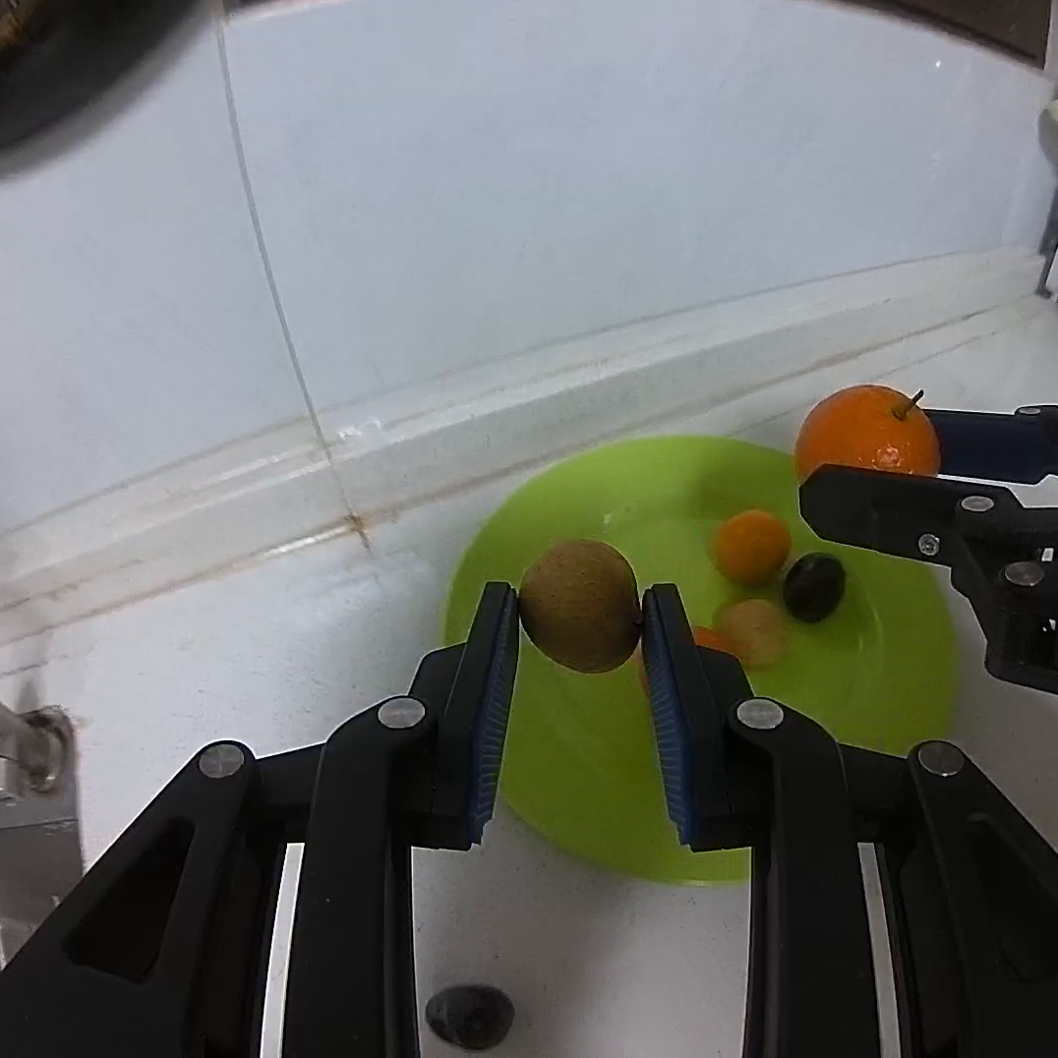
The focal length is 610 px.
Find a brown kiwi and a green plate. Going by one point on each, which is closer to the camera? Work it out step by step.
Brown kiwi: at (577, 589), depth ≈ 10.8 cm
Green plate: at (872, 674), depth ≈ 22.2 cm
Comparison: 10.8 < 22.2
Closer to the camera: brown kiwi
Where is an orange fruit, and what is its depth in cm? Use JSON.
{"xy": [867, 425], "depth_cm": 13.9}
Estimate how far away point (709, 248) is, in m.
0.317
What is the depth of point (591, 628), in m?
0.107
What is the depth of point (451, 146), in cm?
22.3
